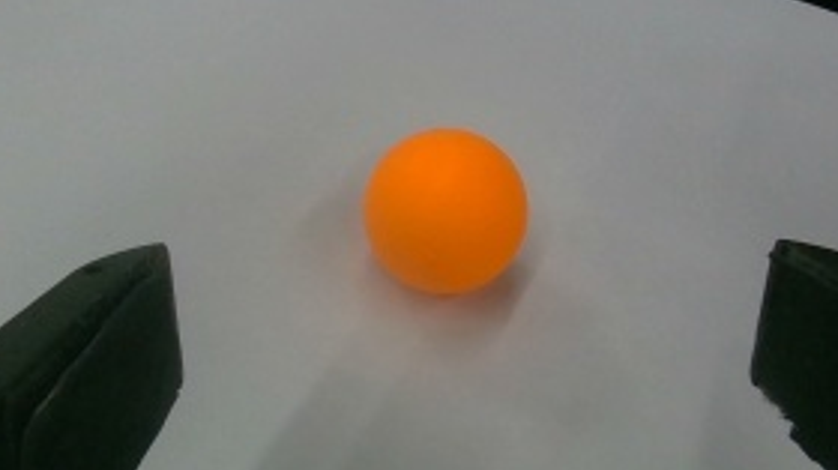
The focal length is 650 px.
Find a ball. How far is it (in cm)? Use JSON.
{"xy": [447, 214], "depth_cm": 14.4}
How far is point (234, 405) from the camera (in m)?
0.141
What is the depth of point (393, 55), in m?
0.238
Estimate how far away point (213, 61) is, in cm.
22.3
